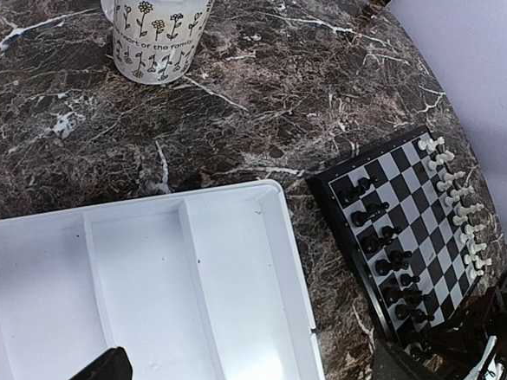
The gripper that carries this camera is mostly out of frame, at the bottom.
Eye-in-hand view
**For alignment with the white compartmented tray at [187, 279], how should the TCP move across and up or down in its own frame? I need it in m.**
0.052 meters to the left; 0.068 meters down

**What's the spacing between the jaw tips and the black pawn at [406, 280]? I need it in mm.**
about 296 millimeters

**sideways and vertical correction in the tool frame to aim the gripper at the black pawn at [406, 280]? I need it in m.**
0.191 meters to the right; 0.120 meters down

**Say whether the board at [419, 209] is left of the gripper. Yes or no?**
no

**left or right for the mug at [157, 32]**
left

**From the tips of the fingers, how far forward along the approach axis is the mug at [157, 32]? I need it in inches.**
about 7.2 inches

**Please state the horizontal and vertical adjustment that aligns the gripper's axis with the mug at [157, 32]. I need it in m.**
0.075 meters to the left; 0.135 meters up

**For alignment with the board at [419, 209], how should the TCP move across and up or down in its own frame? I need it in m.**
0.232 meters to the right; 0.059 meters down

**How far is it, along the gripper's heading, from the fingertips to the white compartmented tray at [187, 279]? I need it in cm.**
about 13.8 centimeters

